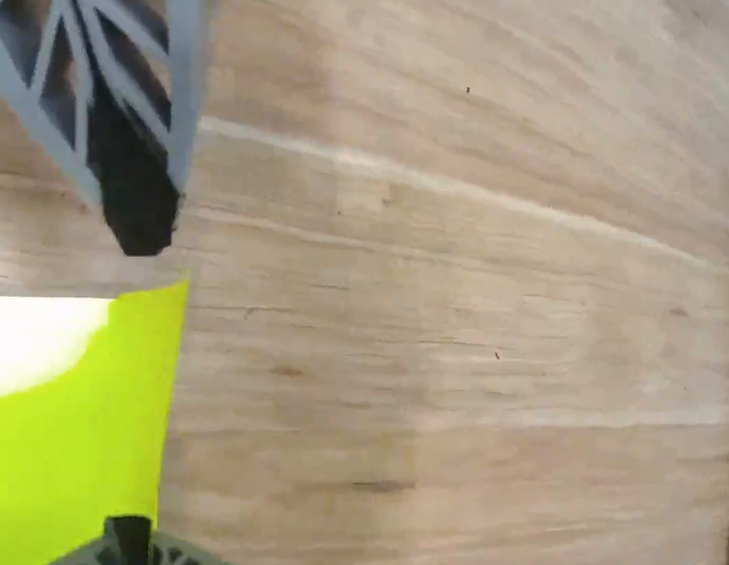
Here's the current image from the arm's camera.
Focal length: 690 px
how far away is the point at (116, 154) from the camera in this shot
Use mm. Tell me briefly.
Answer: I'd say 123 millimetres.
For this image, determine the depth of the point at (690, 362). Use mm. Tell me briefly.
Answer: It's roughly 398 millimetres from the lens.
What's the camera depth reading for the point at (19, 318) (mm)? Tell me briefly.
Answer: Estimated at 154 millimetres.
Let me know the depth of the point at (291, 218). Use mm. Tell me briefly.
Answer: Roughly 219 millimetres from the viewpoint.
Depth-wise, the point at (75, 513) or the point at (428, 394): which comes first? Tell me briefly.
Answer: Pretty sure it's the point at (75, 513).
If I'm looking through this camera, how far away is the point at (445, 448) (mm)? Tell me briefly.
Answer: Around 261 millimetres.
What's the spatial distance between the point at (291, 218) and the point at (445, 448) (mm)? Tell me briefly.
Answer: roughly 105 millimetres
